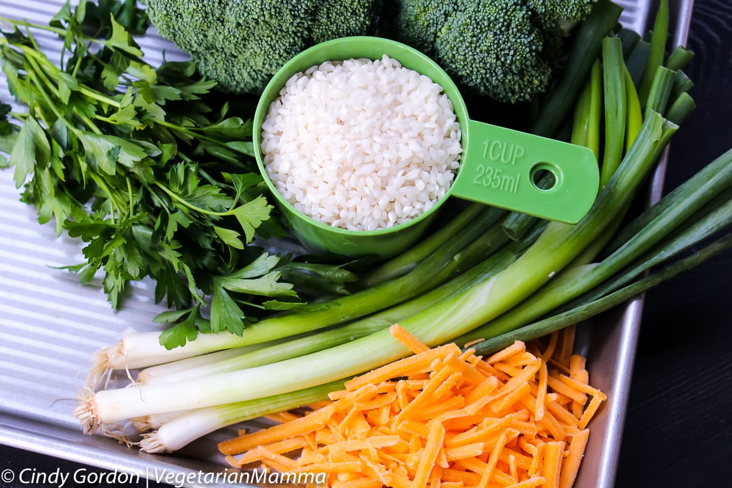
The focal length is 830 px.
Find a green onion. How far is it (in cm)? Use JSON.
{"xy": [421, 325], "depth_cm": 35.5}
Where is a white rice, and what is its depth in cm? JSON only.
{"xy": [361, 143], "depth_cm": 33.9}
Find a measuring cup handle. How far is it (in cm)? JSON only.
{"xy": [522, 171], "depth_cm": 33.3}
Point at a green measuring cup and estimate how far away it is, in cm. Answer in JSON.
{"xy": [476, 176], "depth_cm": 33.3}
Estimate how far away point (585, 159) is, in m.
0.334
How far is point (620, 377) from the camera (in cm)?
34.7
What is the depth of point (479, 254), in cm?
37.0
